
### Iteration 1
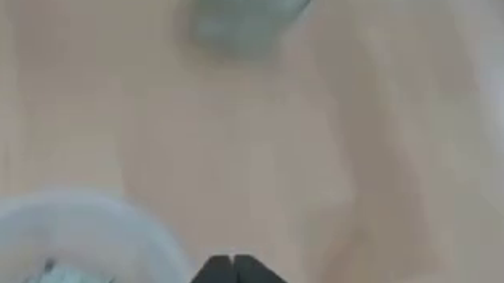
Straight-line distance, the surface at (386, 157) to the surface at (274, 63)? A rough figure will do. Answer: 9 centimetres

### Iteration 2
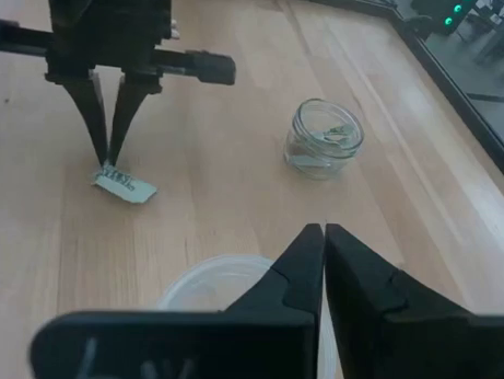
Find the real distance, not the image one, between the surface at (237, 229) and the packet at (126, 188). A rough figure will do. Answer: 9 centimetres
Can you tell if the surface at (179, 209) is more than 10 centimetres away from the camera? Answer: Yes
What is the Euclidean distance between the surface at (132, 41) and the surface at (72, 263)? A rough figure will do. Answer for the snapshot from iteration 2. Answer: 15 centimetres

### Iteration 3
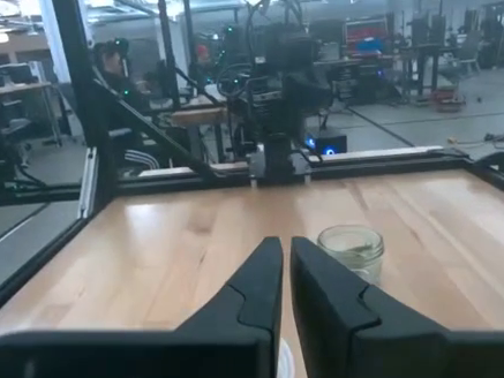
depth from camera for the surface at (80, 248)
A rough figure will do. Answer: 57 centimetres
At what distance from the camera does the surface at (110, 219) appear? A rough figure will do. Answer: 67 centimetres
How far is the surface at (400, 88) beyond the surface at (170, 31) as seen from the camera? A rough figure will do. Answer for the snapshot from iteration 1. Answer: 7 centimetres
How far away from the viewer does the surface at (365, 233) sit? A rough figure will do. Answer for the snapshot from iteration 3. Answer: 42 centimetres
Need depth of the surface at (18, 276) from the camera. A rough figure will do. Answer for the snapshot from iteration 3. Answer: 50 centimetres
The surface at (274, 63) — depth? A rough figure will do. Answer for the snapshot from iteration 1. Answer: 34 centimetres
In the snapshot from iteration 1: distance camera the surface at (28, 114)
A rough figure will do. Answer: 26 centimetres
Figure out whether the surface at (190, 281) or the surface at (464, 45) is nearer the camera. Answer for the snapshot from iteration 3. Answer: The surface at (190, 281)
